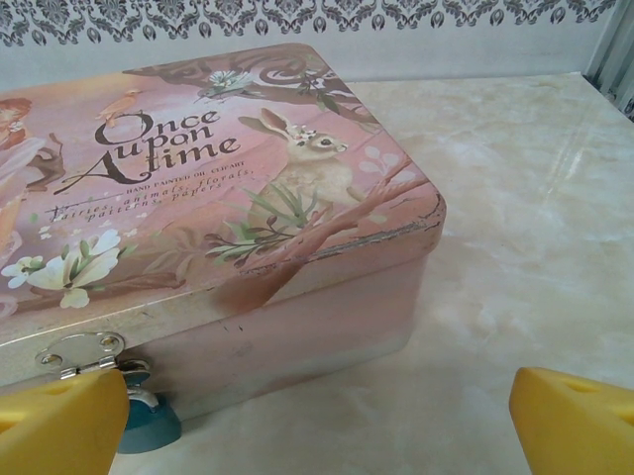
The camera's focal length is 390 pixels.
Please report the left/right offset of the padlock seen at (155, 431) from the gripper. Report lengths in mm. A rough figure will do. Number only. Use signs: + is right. -63
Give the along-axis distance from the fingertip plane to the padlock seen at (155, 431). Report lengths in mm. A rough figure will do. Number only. 34
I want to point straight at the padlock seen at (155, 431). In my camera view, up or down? down
